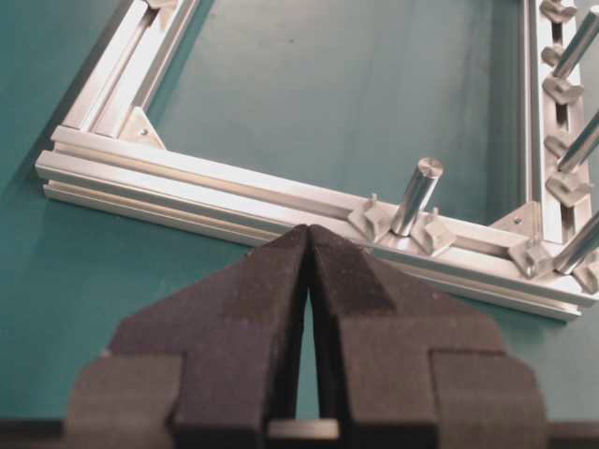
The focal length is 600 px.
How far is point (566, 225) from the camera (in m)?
0.346
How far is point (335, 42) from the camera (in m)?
0.439
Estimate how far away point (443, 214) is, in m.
0.364
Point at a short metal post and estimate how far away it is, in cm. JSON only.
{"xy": [429, 168], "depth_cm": 27.6}
